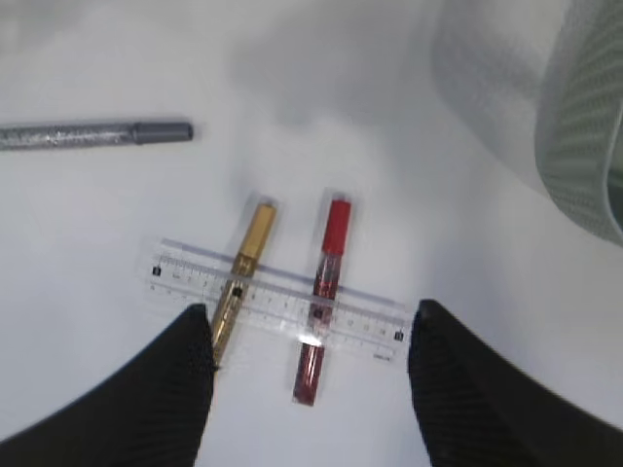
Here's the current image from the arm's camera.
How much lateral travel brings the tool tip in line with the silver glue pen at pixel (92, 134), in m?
Left by 0.126 m

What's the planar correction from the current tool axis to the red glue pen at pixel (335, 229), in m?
Right by 0.019 m, then down by 0.052 m

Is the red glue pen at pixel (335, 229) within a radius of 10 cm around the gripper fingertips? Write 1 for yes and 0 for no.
0

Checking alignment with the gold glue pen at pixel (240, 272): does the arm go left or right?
Left

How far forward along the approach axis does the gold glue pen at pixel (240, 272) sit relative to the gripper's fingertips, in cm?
15.3 cm

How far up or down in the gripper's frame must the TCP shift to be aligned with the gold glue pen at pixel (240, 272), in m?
Down by 0.080 m

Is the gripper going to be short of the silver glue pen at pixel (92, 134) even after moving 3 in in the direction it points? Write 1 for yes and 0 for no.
1

